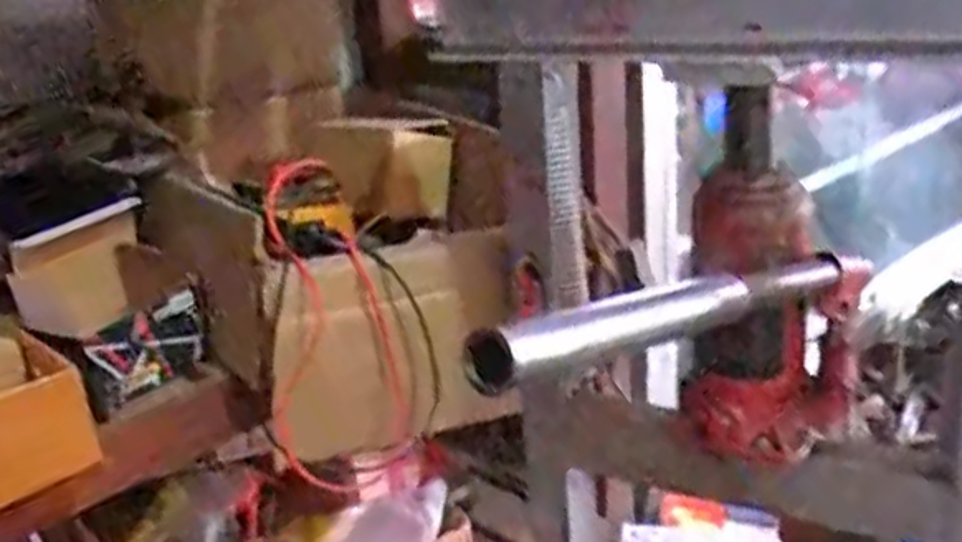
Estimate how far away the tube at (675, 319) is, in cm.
47.5
